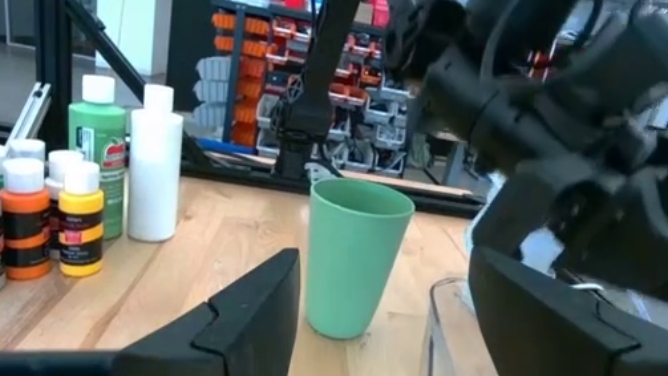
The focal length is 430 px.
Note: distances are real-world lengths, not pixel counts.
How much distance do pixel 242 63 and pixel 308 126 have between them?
1.894 m

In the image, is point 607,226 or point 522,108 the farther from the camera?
point 522,108

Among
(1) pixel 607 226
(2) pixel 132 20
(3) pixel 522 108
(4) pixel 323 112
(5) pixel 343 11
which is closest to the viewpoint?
(1) pixel 607 226

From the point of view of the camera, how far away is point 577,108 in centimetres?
21.3

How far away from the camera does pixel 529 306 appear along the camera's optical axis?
0.078m

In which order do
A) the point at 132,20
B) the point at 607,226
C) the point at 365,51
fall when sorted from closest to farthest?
the point at 607,226 → the point at 365,51 → the point at 132,20

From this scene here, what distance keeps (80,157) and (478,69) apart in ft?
1.145

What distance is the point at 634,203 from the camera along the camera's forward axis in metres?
0.186

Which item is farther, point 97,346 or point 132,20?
point 132,20

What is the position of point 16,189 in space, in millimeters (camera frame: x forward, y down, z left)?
(347, 1, 252)

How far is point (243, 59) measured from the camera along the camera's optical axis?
7.853 ft

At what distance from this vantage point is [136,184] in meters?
0.446

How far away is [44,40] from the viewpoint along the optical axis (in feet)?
1.993

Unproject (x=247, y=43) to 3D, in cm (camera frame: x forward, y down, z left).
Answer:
(236.5, -78.6, 46.7)

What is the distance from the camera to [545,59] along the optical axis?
9.70 inches

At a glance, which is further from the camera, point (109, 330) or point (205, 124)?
point (205, 124)

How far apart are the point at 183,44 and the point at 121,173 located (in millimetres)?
3441

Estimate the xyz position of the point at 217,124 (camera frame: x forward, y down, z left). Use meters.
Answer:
(2.558, -0.374, 0.684)

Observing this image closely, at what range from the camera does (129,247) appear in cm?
45.0

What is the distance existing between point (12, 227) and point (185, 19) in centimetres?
357.3

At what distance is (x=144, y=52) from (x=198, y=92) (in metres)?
1.882

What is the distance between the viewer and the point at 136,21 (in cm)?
395.7

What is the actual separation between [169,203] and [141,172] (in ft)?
0.147
